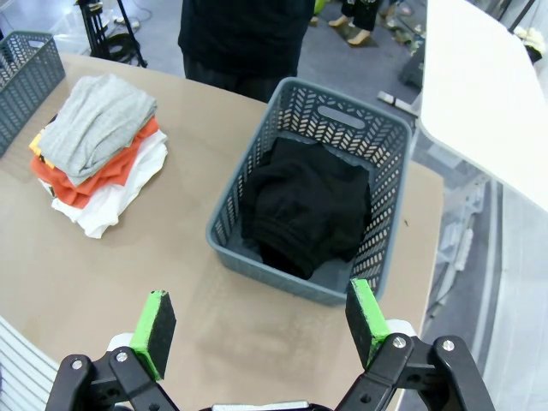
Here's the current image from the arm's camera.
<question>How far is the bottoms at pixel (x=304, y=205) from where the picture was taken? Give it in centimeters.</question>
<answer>approx. 36.4 centimeters</answer>
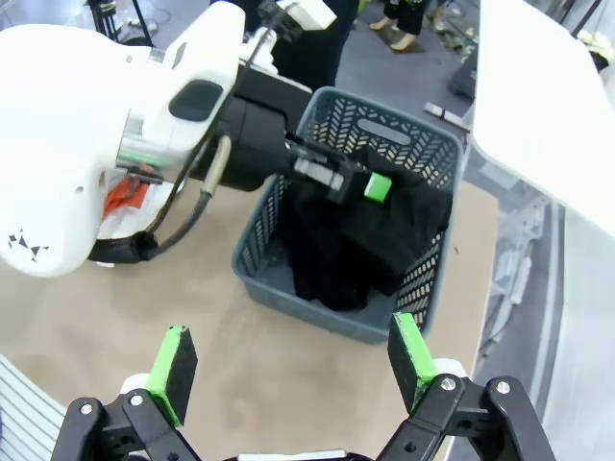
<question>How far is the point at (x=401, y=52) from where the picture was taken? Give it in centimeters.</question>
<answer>approx. 206.1 centimeters</answer>
